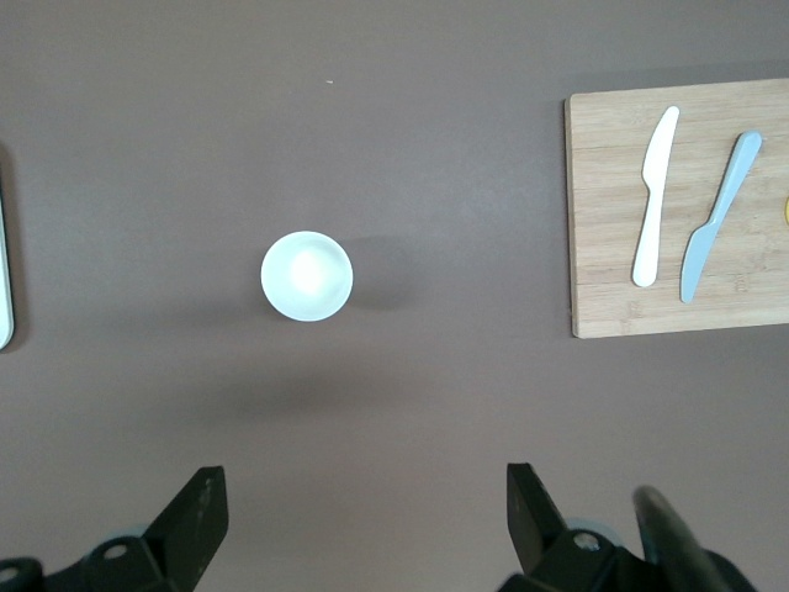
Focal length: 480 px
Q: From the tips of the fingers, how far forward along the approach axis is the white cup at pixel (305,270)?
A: 11.1 inches
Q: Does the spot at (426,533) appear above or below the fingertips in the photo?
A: below
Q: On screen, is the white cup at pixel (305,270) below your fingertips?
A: no
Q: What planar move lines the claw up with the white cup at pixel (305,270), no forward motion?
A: left by 2.8 inches / up by 2.1 inches
